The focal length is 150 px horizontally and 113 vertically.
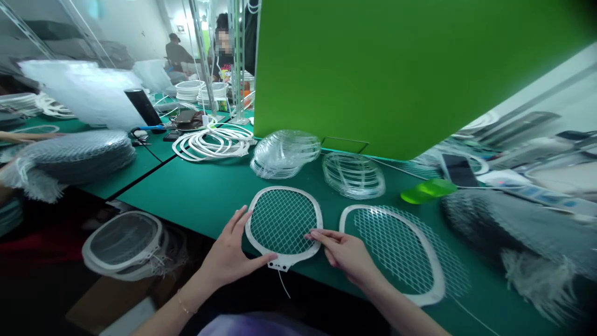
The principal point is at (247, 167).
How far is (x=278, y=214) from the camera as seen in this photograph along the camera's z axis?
0.36m

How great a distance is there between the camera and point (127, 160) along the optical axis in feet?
1.62

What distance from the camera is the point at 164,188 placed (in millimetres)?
433

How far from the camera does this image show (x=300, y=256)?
0.29 metres

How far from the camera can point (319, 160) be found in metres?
0.52

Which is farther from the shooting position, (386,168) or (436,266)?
(386,168)

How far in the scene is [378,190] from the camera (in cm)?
42.8

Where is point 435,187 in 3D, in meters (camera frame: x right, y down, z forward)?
(0.462, 0.065, 0.359)

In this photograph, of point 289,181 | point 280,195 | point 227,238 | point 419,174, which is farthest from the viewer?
point 419,174

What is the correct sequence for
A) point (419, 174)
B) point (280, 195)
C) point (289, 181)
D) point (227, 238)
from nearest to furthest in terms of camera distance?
point (227, 238), point (280, 195), point (289, 181), point (419, 174)

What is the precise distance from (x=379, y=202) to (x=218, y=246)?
44.6 cm

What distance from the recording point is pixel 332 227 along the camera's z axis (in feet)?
1.13

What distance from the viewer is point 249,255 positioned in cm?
29.7

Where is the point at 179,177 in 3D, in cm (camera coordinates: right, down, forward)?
(-22.1, 4.1, 46.4)

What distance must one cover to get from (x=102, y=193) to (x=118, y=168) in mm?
112

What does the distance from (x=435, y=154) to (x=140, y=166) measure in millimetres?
1097

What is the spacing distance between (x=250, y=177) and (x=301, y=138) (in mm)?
248

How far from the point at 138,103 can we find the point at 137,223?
22.49 inches

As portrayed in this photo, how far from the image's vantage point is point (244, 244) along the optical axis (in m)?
0.32

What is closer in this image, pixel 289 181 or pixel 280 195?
pixel 280 195

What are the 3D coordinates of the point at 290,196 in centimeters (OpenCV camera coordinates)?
(11.5, 10.4, 39.7)

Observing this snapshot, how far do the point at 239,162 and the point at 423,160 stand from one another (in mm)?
689
